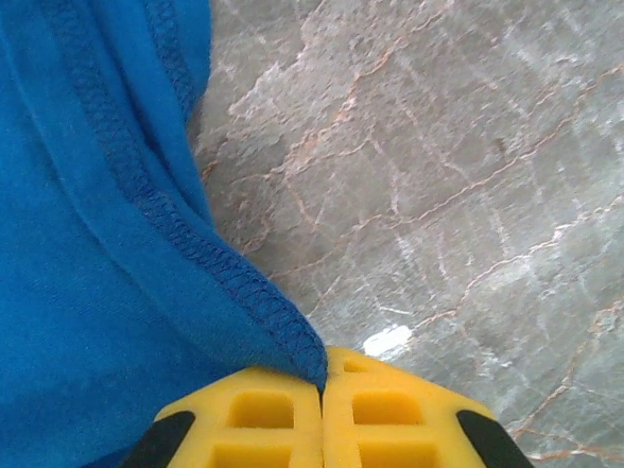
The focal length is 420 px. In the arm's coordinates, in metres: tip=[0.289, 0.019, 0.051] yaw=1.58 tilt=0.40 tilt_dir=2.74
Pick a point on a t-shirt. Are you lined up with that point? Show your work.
T-shirt: at (76, 225)
Going straight down, the gripper lands at: (304, 310)
Gap right in the picture ≈ -0.062 m
Gap up in the picture ≈ 0.030 m
Picture right, in the arm's axes = (cos(yaw), sin(yaw)) = (cos(1.58), sin(1.58)) = (-0.009, 1.000)
Picture up, in the arm's axes = (-sin(yaw), cos(yaw)) = (-1.000, -0.009)
Move = gap right · picture right + gap up · picture up = -0.062 · (-0.009, 1.000) + 0.030 · (-1.000, -0.009) = (-0.029, -0.062) m
Goal = tip + move = (0.289, 0.019) + (-0.029, -0.062) = (0.260, -0.043) m
Length of the move = √((-0.029)² + (-0.062)²) = 0.068 m
Lined up (within 0.02 m)? 0.068 ≥ 0.02, so no
